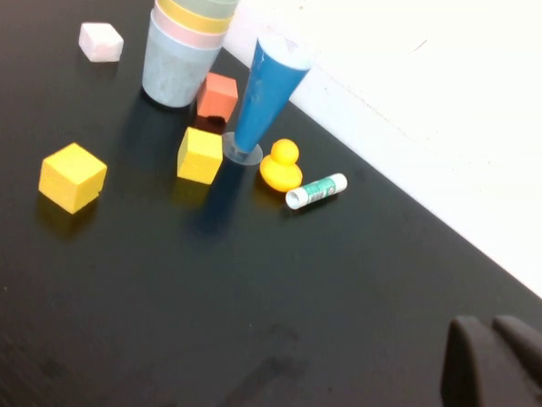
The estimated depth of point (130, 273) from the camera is 44.5 cm.
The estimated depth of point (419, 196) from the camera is 71.8 cm.
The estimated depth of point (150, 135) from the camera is 57.2 cm.
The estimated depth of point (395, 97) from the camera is 68.4 cm.
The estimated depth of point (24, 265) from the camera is 41.0 cm.
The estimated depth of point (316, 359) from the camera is 46.7 cm.
